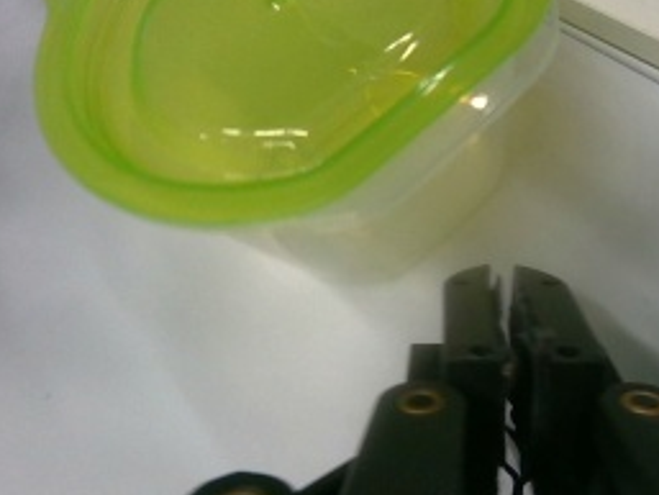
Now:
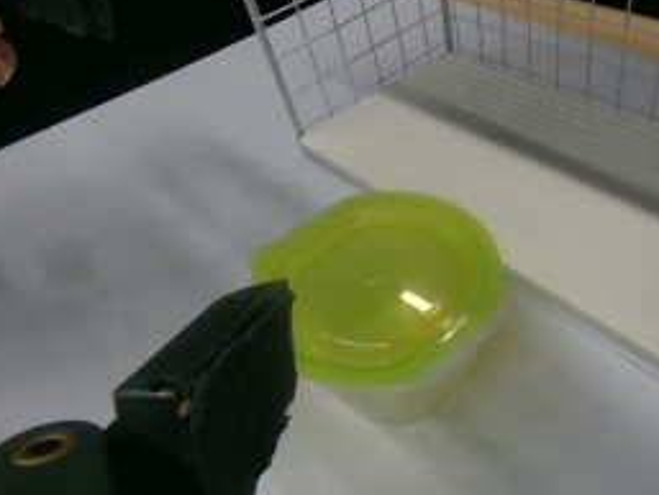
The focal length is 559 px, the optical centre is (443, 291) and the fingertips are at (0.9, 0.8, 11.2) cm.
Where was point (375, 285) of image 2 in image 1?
[282, 11]
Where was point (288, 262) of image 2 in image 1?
out of view
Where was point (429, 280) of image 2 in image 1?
out of view
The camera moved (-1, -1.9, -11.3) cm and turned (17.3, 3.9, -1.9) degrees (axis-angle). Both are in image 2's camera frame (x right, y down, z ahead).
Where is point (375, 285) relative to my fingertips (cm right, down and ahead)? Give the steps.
Match in image 1: (282, 11)
Lens distortion: small
With the camera's turn undone = (282, 11) rotated by (-17.3, -3.9, 1.9) degrees = (264, 191)
Parallax in x = 264 - 375 = -111 px
Pixels from centre = 264 - 443 = -179 px
Depth = (focal length × move right - pixels from centre × move ahead) / parallax = (559 × (-1) - (-179) × (-11.3)) / (-111) = (-559 - 2022.7) / (-111) = -2581.7 / (-111) = 23.3 cm
Right of the camera = (x - centre x) × depth / focal length = (375 - 443) × 23.3 / 559 = -2.8 cm
Down from the camera = (y - centre y) × depth / focal length = (285 - 291) × 23.3 / 559 = -0.3 cm
From the fingertips = (right, down, depth) - fingertips = (-2.8, -0.3, 23.3) - (0.9, 0.8, 11.2) = (-3.7, -1.1, 12.1) cm
Between the fingers? no
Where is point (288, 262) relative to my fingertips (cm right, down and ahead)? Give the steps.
Match in image 1: out of view, so can't triangulate
Depth by eye ≈ 24.5 cm
Right of the camera = (x - centre x) × depth / focal length = (288 - 443) × 24.5 / 559 = -6.8 cm
Down from the camera = (y - centre y) × depth / focal length = (262 - 291) × 24.5 / 559 = -1.3 cm
From the fingertips = (right, down, depth) - fingertips = (-6.8, -1.3, 24.5) - (0.9, 0.8, 11.2) = (-7.7, -2.1, 13.3) cm
Between the fingers? no
